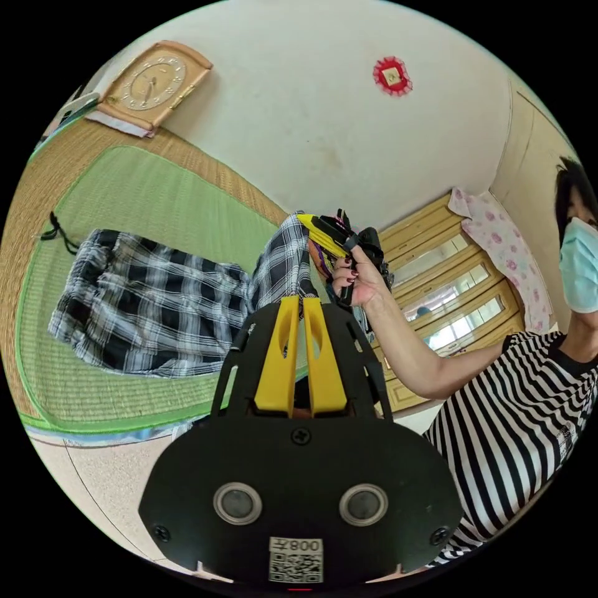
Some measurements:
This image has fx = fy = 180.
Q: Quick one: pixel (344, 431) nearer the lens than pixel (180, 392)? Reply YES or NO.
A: YES
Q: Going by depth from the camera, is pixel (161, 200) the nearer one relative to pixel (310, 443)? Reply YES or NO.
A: NO
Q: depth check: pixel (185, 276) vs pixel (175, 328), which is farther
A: pixel (185, 276)
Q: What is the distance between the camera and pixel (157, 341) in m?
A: 0.220 m
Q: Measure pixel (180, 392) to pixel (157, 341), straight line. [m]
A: 0.093 m
